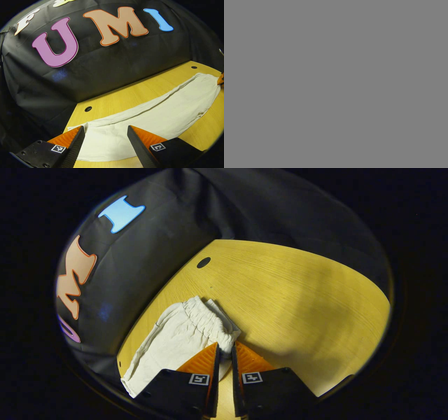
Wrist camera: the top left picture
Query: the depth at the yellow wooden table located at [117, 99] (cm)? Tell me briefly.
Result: 49.5cm.
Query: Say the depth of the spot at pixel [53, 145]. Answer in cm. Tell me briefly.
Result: The camera is 5.2cm from the spot at pixel [53, 145].
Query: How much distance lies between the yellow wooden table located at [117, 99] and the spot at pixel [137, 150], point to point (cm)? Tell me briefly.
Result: Best guess: 42.0cm.
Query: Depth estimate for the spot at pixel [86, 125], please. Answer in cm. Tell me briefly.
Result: Around 35.1cm.
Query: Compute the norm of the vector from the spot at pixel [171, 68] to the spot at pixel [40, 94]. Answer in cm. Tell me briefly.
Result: Roughly 100.2cm in a straight line.
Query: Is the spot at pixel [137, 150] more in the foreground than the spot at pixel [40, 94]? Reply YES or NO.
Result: YES
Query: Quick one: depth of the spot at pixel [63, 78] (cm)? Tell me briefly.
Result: It's 48.5cm away.
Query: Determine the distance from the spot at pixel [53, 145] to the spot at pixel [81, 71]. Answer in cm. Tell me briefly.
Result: Around 47.4cm.
